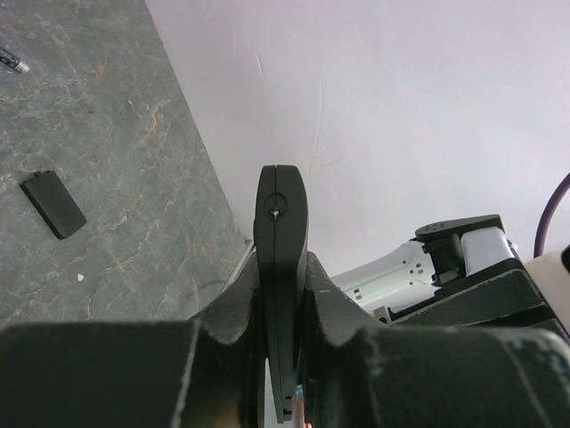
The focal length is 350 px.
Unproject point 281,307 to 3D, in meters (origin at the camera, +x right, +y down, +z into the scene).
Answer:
(-0.002, 0.024, 0.092)

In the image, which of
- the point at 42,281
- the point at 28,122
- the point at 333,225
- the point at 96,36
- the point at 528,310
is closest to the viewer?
the point at 528,310

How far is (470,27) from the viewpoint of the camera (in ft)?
2.254

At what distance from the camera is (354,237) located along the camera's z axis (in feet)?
2.731

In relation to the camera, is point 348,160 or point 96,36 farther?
point 348,160

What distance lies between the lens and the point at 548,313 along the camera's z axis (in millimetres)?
168

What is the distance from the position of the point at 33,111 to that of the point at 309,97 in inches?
20.76

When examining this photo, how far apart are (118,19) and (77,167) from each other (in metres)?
0.330

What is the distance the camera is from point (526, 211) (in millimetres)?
786

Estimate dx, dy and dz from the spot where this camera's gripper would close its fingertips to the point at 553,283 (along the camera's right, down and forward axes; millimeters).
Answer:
(144, 18, 36)

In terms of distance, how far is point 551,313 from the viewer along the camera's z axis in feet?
0.553

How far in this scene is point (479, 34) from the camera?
68.9cm

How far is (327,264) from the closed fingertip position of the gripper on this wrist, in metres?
0.721

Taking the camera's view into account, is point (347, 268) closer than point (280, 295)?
No

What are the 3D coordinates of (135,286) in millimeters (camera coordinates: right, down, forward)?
(-171, 79, 384)

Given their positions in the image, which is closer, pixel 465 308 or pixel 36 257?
pixel 465 308

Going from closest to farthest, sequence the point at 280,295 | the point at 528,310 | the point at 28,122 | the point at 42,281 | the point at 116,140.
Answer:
1. the point at 280,295
2. the point at 528,310
3. the point at 42,281
4. the point at 28,122
5. the point at 116,140

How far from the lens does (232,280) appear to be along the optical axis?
25.72 inches

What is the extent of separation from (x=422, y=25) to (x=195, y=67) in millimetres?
471

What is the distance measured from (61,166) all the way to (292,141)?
50.3cm

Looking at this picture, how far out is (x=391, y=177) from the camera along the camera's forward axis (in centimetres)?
78.4

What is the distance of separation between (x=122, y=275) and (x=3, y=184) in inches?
5.51

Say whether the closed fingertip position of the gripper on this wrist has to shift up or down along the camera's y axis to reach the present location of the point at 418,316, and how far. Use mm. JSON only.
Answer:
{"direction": "down", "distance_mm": 33}

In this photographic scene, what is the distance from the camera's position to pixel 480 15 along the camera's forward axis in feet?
2.229

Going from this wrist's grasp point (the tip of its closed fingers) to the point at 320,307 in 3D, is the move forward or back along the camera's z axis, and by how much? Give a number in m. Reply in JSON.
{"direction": "back", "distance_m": 0.062}

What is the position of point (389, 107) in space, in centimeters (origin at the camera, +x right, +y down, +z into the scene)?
(21.1, -22.8, 74.1)

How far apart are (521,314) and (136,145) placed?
1.551 feet
